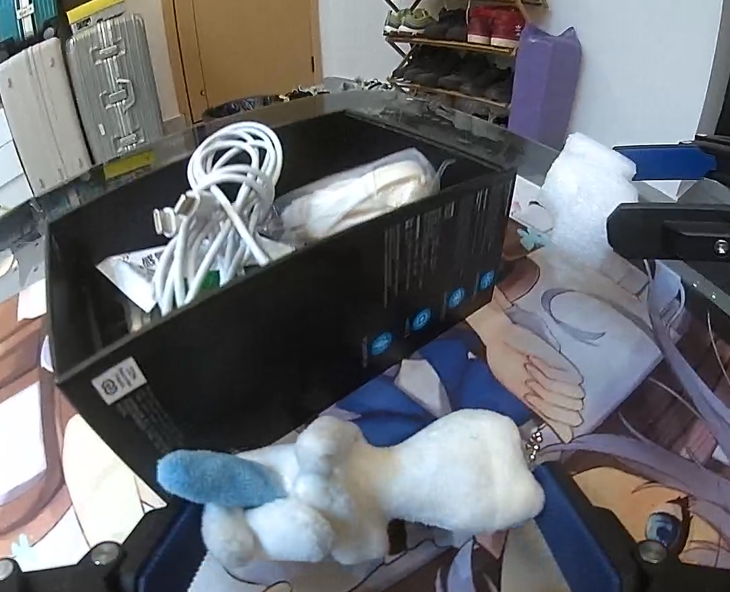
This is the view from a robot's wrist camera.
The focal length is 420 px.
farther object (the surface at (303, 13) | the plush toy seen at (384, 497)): The surface at (303, 13).
